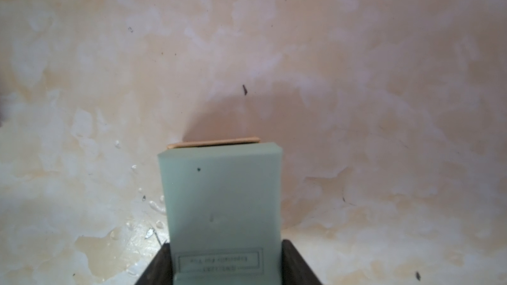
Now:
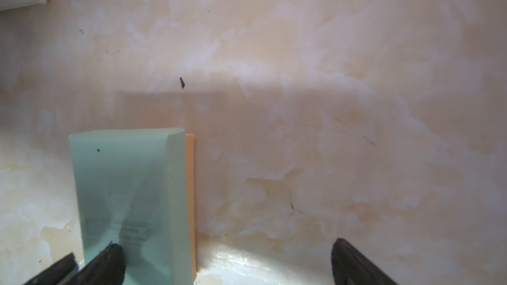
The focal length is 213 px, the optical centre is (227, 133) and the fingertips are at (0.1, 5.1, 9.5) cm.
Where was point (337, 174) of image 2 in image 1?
[380, 171]
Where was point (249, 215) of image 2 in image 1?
[307, 209]
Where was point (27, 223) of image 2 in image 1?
[56, 234]
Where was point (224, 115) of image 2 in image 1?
[285, 121]
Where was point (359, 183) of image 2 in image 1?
[396, 178]
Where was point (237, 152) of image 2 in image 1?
[296, 155]
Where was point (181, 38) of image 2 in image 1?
[244, 47]
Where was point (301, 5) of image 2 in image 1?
[353, 31]
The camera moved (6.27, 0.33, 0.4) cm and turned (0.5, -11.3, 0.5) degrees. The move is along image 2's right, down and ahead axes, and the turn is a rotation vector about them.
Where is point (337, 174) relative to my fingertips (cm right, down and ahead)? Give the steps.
Same point in image 1: (380, 171)
Lens distortion: small
Without the rotation = (380, 171) rotated by (-0.5, 11.3, -0.5) degrees = (456, 179)
Shift in x = 456 - 337 = 119 px
Pixels from centre = 456 - 227 = 229 px
Depth = (focal length * move right - pixels from centre * move ahead) / shift = (213 * 6.27 - 229 * 0.4) / 119 = (1335.51 - 91.6) / 119 = 1243.91 / 119 = 10.5 cm
Right of the camera = (x - centre x) * depth / focal length = (337 - 227) * 10.5 / 213 = 5.4 cm
Down from the camera = (y - centre y) * depth / focal length = (174 - 133) * 10.5 / 213 = 2.0 cm
From the fingertips = (right, down, depth) - fingertips = (5.4, 2.0, 10.5) - (0.1, 5.1, 9.5) = (5.3, -3.1, 1.0) cm
Would the fingertips close on that exact spot? no
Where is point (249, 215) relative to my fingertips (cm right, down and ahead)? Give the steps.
Same point in image 1: (307, 209)
Lens distortion: small
Without the rotation = (307, 209) rotated by (-0.5, 11.3, -0.5) degrees = (361, 218)
Shift in x = 361 - 249 = 112 px
Pixels from centre = 361 - 227 = 134 px
Depth = (focal length * move right - pixels from centre * move ahead) / shift = (213 * 6.27 - 134 * 0.4) / 112 = (1335.51 - 53.6) / 112 = 1281.91 / 112 = 11.4 cm
Right of the camera ≈ 1.2 cm
Down from the camera ≈ 4.2 cm
From the fingertips = (right, down, depth) - fingertips = (1.2, 4.2, 11.4) - (0.1, 5.1, 9.5) = (1.1, -0.9, 1.9) cm
Would the fingertips close on that exact spot? no
